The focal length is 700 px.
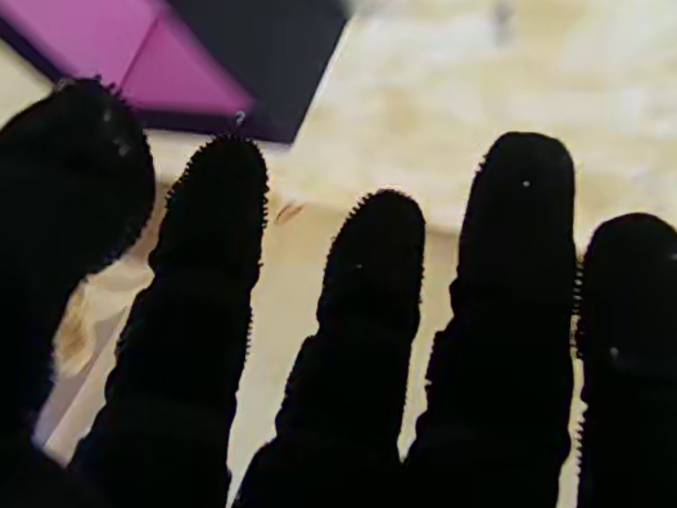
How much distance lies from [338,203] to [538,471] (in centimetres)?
43.7

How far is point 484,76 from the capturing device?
331mm

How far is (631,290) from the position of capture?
0.120m

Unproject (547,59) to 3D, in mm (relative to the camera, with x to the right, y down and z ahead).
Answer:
(87, -83, 304)

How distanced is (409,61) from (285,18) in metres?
0.081

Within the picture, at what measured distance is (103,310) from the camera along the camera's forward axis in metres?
0.605

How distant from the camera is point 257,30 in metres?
0.263

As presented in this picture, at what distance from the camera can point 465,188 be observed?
445 mm

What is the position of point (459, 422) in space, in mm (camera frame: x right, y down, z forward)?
(18, 26, 114)

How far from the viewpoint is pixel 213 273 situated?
0.406ft

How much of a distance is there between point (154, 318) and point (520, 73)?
246mm

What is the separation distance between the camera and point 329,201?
543 mm

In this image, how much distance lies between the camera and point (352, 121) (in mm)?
415

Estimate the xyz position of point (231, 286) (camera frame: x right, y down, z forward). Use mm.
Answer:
(-20, 6, 126)

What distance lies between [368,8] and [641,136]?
139 millimetres

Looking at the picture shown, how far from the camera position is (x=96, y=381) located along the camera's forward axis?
576 mm
